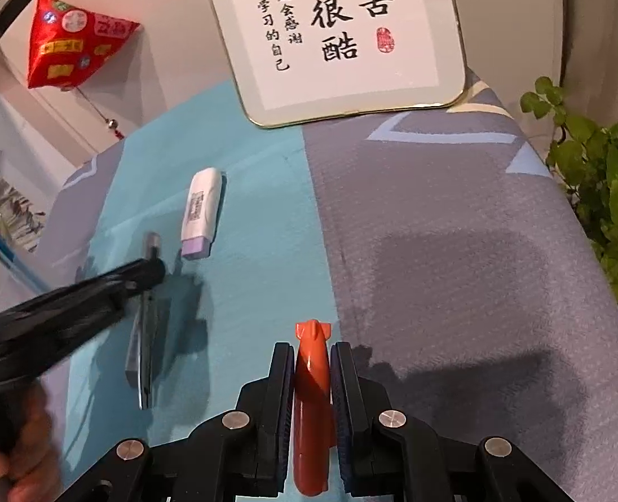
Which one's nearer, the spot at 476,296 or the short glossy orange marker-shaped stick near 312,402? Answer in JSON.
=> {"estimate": "short glossy orange marker-shaped stick near 312,402"}
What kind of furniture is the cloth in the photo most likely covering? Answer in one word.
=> Table
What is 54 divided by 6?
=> It is 9.
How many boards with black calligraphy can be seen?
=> There is one board with black calligraphy.
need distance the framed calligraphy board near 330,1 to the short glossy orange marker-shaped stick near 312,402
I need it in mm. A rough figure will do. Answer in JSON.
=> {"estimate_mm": 263}
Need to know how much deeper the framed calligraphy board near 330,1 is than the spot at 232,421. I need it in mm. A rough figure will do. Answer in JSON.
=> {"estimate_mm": 137}
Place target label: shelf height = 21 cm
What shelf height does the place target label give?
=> 21 cm
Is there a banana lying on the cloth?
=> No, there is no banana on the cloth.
